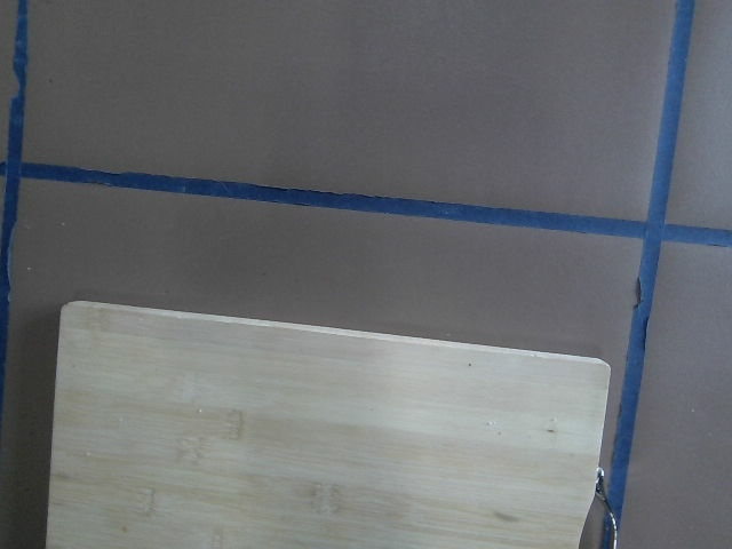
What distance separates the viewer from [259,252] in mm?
333

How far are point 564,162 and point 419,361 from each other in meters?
0.149

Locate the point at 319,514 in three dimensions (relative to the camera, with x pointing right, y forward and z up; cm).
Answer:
(-2.9, 32.4, -14.8)

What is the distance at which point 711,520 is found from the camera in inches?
12.78

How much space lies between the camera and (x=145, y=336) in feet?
1.070

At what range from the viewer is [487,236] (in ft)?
1.063

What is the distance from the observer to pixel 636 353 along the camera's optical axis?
12.68 inches

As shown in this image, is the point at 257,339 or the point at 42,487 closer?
the point at 257,339

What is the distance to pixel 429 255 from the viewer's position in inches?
12.85

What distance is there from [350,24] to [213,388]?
23.8 cm

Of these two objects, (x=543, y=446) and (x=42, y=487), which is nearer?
(x=543, y=446)

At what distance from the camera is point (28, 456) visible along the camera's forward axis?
0.345 meters

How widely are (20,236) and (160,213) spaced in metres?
0.094

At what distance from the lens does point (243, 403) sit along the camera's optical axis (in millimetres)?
324

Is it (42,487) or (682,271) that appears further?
(42,487)

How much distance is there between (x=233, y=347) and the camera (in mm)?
324

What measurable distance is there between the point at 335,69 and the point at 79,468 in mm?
295

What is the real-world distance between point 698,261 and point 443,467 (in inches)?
7.76

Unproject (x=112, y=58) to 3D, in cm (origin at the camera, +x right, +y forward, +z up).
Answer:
(-16.1, 33.3, 13.5)

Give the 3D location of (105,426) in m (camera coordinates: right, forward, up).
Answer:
(-0.163, 0.329, -0.095)

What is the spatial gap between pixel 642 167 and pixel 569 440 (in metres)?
0.169
